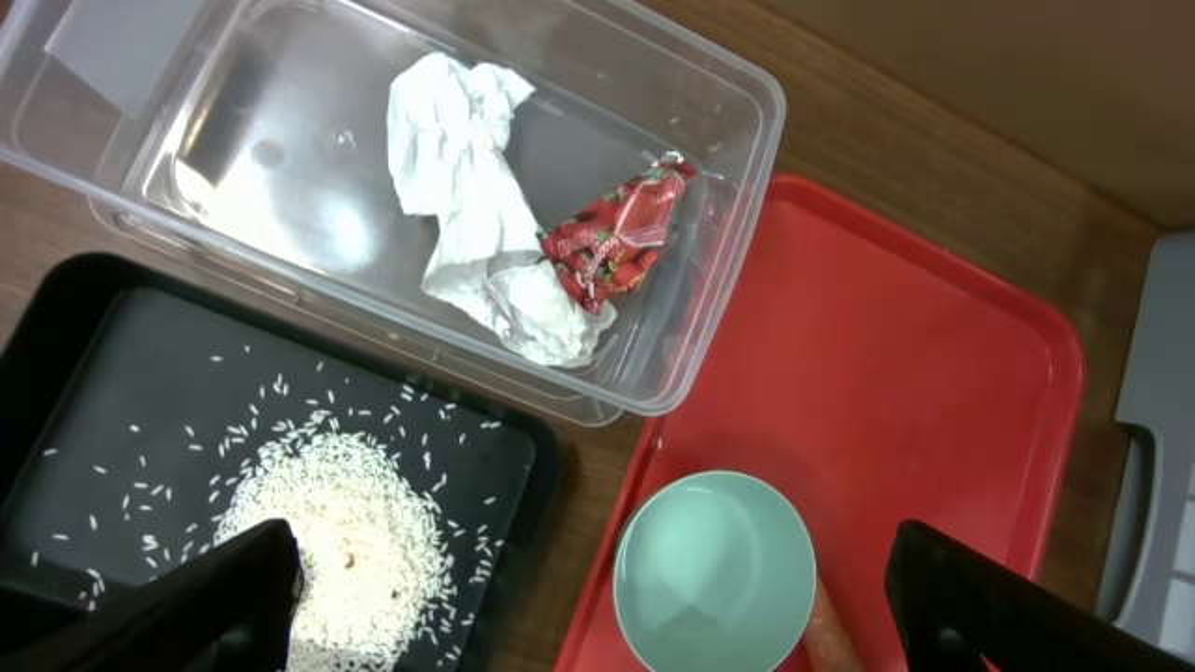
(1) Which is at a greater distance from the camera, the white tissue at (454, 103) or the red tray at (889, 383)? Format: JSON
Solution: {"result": "red tray"}
